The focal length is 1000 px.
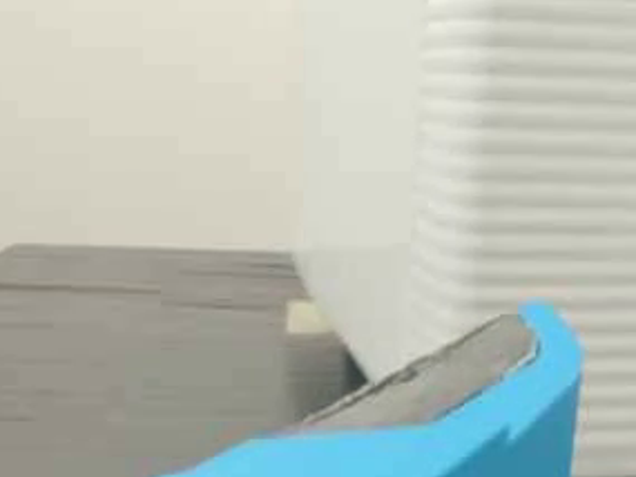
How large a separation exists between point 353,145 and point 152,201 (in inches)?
21.56

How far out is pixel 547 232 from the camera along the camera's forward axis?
270 mm

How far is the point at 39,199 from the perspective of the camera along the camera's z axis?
944mm

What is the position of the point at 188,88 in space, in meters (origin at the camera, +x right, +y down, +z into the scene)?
(-0.116, -0.135, 0.912)

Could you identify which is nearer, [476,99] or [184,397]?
[476,99]

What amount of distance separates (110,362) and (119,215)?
402mm

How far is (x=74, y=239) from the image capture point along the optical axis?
0.949 metres

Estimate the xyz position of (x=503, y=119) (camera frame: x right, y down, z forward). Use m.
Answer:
(0.049, -0.032, 0.262)

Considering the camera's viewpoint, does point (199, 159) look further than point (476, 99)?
Yes

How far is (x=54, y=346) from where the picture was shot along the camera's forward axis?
0.586 meters

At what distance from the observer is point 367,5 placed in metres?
0.377

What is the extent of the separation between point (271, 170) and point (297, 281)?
178 mm

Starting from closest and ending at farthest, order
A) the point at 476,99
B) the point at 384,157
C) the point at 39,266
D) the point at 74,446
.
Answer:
the point at 476,99 < the point at 384,157 < the point at 74,446 < the point at 39,266

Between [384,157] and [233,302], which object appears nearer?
[384,157]

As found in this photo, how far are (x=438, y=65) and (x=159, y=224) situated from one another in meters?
0.688

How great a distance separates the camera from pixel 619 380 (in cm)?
28.1

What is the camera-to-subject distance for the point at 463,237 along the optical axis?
271 millimetres

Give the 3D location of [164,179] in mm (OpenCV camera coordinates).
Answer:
(-139, -54, 929)

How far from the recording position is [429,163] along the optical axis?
0.281m

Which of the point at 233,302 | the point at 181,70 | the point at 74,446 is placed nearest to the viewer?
the point at 74,446

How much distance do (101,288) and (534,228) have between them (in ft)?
1.682

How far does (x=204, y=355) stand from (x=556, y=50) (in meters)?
0.354

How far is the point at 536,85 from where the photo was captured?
0.260 meters
